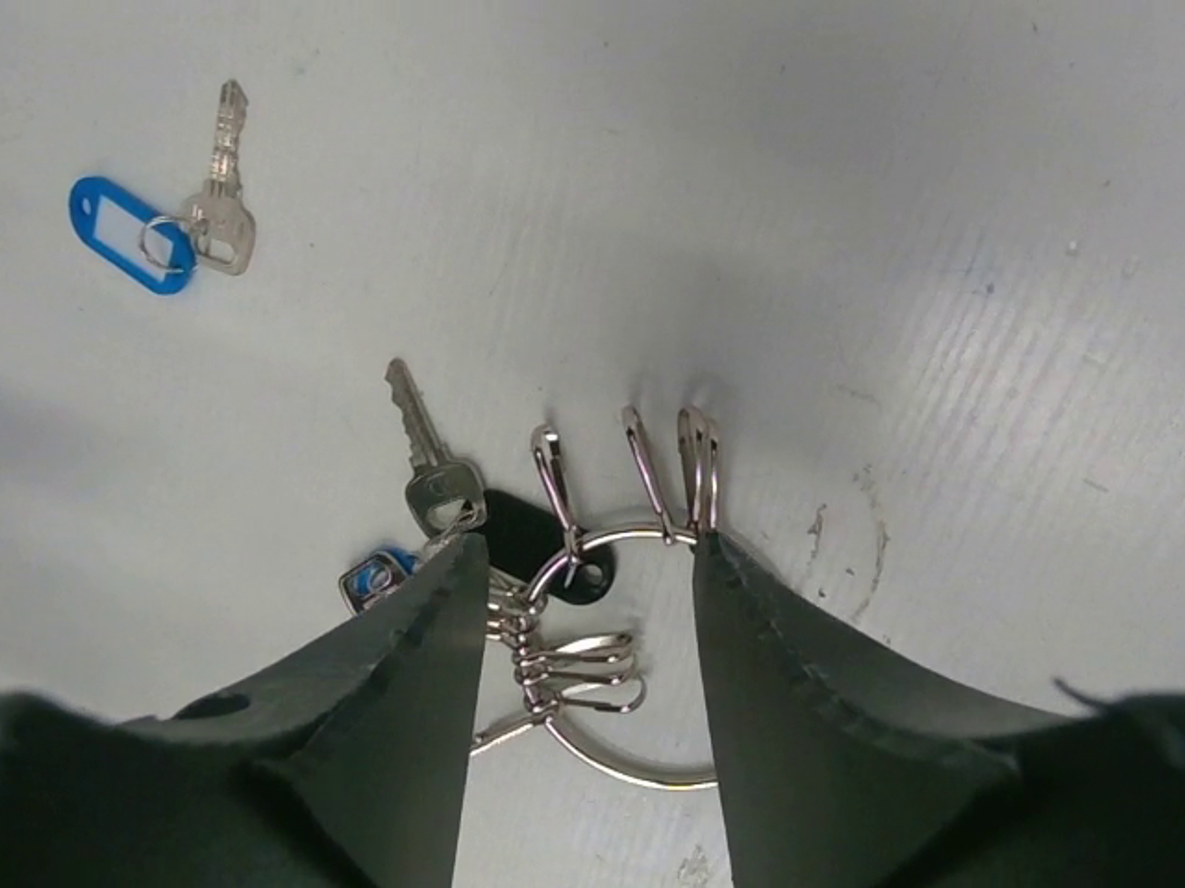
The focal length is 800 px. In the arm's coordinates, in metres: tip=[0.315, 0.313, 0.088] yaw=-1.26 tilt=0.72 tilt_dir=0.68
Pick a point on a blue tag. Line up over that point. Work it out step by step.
Blue tag: at (112, 213)
Spot straight below the gripper: (668, 464)
Gap right in the picture ~ -0.174 m
Gap up in the picture ~ 0.070 m
Picture right, in the arm's axes = (cos(yaw), sin(yaw)) = (cos(-1.26), sin(-1.26)) = (0.306, -0.952)
Picture up, in the arm's axes = (-sin(yaw), cos(yaw)) = (0.952, 0.306)
Move = gap right * picture right + gap up * picture up = -0.174 * (0.306, -0.952) + 0.070 * (0.952, 0.306) = (0.013, 0.187) m
Target = tip + move = (0.315, 0.313) + (0.013, 0.187) = (0.328, 0.500) m
Length of the move = sqrt(0.013**2 + 0.187**2) = 0.187 m
Lined up before moving (within 0.02 m)? 0.187 >= 0.02, so no
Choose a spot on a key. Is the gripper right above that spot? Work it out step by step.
Key: at (221, 222)
Spot straight below the gripper: (668, 464)
Gap right in the picture ~ -0.133 m
Gap up in the picture ~ 0.066 m
Picture right, in the arm's axes = (cos(yaw), sin(yaw)) = (cos(-1.26), sin(-1.26)) = (0.306, -0.952)
Picture up, in the arm's axes = (-sin(yaw), cos(yaw)) = (0.952, 0.306)
Move = gap right * picture right + gap up * picture up = -0.133 * (0.306, -0.952) + 0.066 * (0.952, 0.306) = (0.022, 0.147) m
Target = tip + move = (0.315, 0.313) + (0.022, 0.147) = (0.337, 0.460) m
Length of the move = sqrt(0.022**2 + 0.147**2) = 0.149 m
Lined up (within 0.02 m)? 0.149 >= 0.02, so no
